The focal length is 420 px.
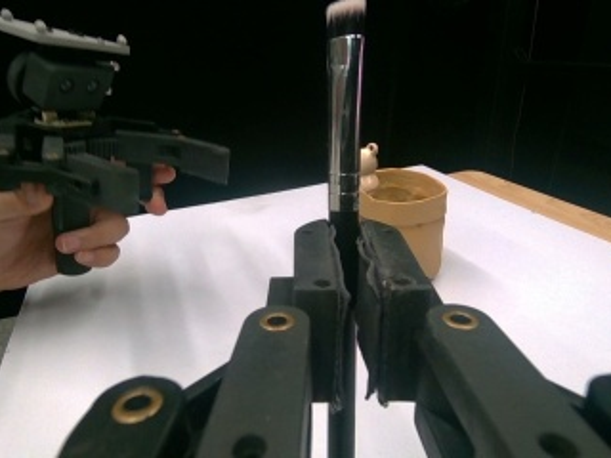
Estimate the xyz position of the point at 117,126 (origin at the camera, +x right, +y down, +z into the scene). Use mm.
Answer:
(-131, -71, 290)

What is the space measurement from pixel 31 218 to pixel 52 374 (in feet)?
0.335

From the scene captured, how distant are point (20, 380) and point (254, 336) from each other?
0.878 ft

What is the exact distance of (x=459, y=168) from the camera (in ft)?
4.660

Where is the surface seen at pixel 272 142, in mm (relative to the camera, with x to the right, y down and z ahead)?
(-83, -217, 1039)

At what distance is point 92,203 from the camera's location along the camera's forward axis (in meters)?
0.205

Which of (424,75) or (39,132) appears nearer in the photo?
(39,132)

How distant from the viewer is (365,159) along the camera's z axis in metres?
0.324

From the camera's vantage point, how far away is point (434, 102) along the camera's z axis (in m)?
1.298

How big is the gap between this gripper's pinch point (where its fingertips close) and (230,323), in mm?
207

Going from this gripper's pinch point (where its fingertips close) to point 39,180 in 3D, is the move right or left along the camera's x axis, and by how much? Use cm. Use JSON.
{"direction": "left", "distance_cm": 14.3}

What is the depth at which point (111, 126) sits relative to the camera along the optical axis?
11.30 inches

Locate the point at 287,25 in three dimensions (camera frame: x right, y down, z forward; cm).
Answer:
(-4.1, -47.2, 95.9)

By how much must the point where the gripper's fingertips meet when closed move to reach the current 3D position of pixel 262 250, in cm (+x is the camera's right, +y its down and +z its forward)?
(-5.0, 1.4, 28.5)

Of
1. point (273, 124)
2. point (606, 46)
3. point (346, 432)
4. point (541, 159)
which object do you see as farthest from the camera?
point (541, 159)

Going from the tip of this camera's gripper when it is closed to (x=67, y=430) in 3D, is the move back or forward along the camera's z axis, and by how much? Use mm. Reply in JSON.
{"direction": "forward", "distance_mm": 108}

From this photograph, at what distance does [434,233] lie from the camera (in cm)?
31.1

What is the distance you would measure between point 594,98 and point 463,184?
1.023m

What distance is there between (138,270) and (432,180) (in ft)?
0.870

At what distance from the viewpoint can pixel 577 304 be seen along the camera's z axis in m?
0.304

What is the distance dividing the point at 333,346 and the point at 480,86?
4.728 feet

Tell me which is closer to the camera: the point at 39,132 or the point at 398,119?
the point at 39,132

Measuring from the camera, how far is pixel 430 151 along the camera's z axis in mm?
1365

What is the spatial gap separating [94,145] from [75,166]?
6.8 cm

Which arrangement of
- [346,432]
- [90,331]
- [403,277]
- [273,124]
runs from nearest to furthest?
[403,277] < [346,432] < [90,331] < [273,124]

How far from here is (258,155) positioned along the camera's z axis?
1.041 m

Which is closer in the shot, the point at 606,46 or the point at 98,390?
the point at 98,390
